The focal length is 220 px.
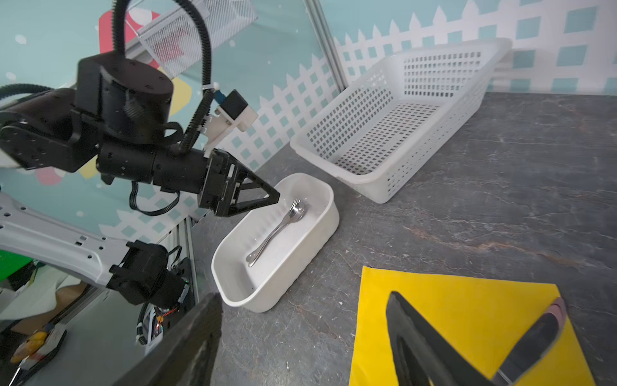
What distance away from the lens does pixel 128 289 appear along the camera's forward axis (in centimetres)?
38.1

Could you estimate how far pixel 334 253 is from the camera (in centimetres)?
36.9

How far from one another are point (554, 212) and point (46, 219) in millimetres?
726

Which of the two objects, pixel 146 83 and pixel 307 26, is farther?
pixel 307 26

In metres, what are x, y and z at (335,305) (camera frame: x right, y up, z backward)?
(0.047, -0.163, -0.312)

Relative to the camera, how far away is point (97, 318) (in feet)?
1.909

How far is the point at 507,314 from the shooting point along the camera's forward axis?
22.2 centimetres

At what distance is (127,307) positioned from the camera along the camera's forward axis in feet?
1.806

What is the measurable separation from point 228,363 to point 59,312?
2.382 ft

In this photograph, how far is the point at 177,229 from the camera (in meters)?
0.709

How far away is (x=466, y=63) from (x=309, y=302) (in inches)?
19.74

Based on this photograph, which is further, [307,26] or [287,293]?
[307,26]

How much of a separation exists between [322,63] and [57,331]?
1102 millimetres

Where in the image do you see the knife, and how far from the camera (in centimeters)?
(534, 337), 20.3 centimeters

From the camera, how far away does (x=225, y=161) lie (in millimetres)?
270

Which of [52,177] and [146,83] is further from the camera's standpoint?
[52,177]

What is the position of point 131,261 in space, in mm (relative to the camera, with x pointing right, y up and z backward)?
(-319, -135, -402)

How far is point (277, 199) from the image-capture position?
1.022 ft
